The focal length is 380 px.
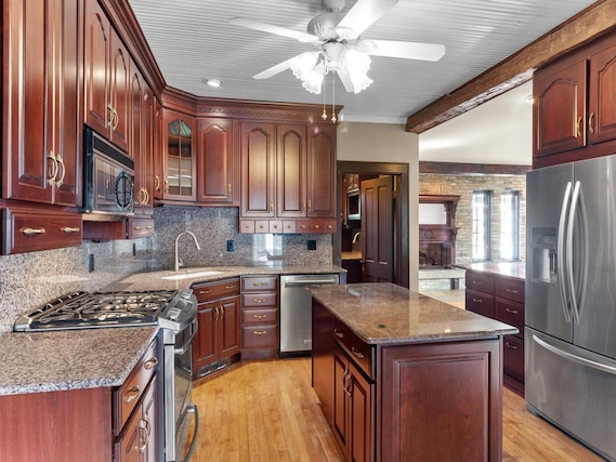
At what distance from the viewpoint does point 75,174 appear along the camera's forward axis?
1506 mm

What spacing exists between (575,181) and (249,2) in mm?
2170

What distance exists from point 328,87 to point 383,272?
2.39 meters

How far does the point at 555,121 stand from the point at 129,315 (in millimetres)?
2836

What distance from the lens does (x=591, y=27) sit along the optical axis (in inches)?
83.4

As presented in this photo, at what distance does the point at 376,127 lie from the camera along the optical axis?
4429 mm

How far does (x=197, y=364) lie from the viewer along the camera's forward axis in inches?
127

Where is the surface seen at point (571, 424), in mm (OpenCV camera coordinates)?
(1620, 1193, 2291)

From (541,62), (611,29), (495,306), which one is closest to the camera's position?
(611,29)

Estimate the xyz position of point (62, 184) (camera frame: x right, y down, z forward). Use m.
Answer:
(-0.90, -0.17, 1.40)

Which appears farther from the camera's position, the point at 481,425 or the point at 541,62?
the point at 541,62

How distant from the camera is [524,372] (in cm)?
288

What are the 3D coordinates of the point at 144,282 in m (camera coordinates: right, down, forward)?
(-1.28, 0.41, 3.00)

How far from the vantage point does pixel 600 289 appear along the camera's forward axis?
6.81 ft

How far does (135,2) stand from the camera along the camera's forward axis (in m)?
2.17

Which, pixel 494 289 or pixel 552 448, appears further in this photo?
pixel 494 289

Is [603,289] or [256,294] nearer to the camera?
[603,289]

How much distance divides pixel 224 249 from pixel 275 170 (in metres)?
1.03

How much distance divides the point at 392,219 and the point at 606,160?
2691mm

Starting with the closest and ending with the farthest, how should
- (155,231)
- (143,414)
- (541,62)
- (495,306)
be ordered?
(143,414), (541,62), (495,306), (155,231)

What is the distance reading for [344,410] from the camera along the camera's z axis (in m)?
1.99

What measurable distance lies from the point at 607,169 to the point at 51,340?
283 cm

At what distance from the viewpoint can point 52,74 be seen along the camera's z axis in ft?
4.40
